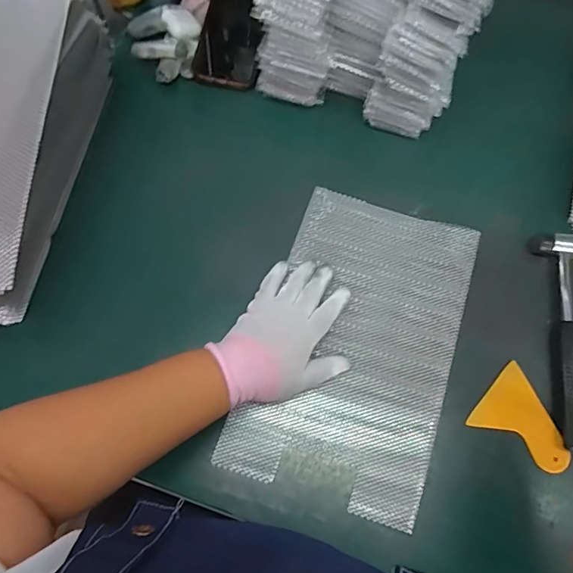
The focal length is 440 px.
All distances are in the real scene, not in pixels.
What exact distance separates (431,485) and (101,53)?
0.599 metres

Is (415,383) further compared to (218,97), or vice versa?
(218,97)

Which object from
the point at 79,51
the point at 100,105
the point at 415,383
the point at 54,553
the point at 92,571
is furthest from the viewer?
the point at 100,105

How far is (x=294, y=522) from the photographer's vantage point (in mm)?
395

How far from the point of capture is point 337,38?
495 millimetres

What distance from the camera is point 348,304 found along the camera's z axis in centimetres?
47.8

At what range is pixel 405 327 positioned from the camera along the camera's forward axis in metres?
0.469

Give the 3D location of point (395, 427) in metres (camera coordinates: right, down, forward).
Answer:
(0.110, 0.142, 0.427)

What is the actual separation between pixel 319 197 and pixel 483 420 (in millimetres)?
303

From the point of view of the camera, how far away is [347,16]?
1.554ft

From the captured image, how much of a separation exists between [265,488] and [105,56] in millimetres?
527

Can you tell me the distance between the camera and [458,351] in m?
0.466

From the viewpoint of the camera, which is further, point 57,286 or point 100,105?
point 100,105

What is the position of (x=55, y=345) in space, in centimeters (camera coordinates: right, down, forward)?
(-25.7, 6.8, 50.4)

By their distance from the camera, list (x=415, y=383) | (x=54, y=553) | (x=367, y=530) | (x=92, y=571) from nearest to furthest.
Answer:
(x=92, y=571) < (x=54, y=553) < (x=367, y=530) < (x=415, y=383)

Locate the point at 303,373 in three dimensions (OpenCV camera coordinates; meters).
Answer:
(0.017, 0.086, 0.425)

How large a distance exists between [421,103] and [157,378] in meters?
0.412

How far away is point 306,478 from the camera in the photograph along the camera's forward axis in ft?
1.353

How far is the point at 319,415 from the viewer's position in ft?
1.428

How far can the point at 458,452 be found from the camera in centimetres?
42.7

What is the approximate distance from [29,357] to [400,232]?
436mm

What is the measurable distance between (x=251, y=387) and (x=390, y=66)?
35.6 centimetres

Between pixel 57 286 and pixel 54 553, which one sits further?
pixel 57 286
